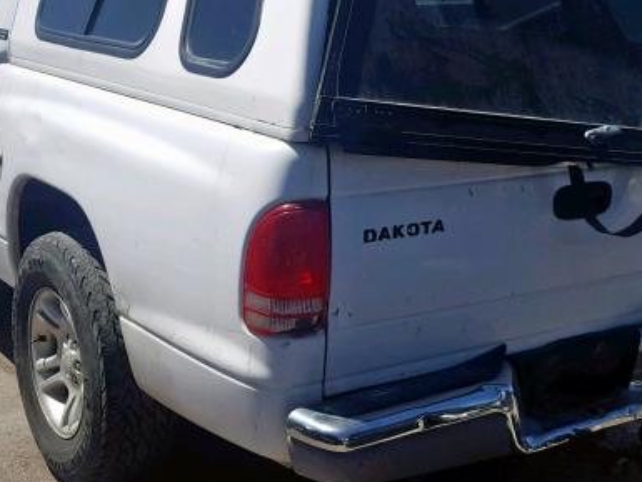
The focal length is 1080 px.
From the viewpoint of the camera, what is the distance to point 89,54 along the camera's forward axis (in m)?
3.55

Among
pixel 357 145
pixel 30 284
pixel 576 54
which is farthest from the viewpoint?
pixel 30 284

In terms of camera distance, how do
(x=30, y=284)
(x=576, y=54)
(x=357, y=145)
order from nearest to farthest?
(x=357, y=145) → (x=576, y=54) → (x=30, y=284)

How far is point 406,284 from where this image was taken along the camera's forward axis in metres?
2.77

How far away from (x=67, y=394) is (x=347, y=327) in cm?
141

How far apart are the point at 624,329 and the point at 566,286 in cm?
31

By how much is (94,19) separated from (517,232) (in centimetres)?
165

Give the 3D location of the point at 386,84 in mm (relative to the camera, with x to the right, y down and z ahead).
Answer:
(163, -394, 2692)

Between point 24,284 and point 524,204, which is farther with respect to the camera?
point 24,284

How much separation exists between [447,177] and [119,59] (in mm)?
1196

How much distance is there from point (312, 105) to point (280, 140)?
120 millimetres

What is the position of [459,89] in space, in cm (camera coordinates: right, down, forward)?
(36, -40, 279)

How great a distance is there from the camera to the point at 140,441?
11.3 ft

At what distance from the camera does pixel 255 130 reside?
270 centimetres

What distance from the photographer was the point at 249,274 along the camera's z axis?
267cm

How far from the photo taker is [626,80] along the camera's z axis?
3.14 metres

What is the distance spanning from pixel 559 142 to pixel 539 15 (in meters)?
0.49

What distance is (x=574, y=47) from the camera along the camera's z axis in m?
3.12

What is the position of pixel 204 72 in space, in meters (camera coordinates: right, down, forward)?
(-0.32, -0.46, 2.94)

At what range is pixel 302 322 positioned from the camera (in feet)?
8.77

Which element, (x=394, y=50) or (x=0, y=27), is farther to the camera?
(x=0, y=27)

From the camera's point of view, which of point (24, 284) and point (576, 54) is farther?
point (24, 284)

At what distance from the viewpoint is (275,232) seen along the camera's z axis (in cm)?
261
